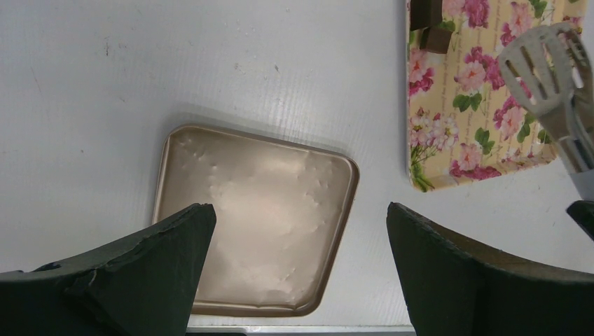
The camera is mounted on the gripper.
To be placed on the rectangular floral-print tray at (x=477, y=140), does the chocolate at (x=436, y=36) have to go down or up in the frame? down
Is the gripper to the left or right of the rectangular floral-print tray at (x=477, y=140) in the image? left
To open up space between the gripper and the chocolate at (x=436, y=36), which way should the gripper move sideways? left
